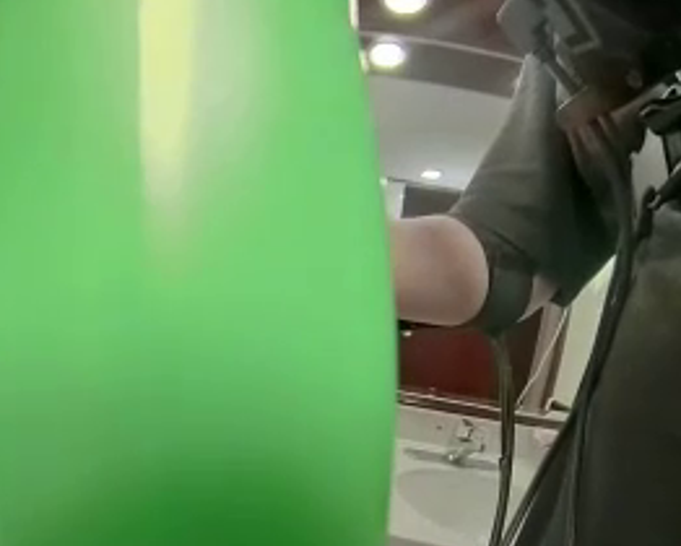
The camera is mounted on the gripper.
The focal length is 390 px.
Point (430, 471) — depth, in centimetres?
97.6 centimetres
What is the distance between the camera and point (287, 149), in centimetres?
5.1 centimetres
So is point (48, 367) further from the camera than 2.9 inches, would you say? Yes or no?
No
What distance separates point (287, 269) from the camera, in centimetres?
4.8 centimetres
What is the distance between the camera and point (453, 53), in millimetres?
1263 millimetres
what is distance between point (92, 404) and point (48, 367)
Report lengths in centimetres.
0.7 centimetres
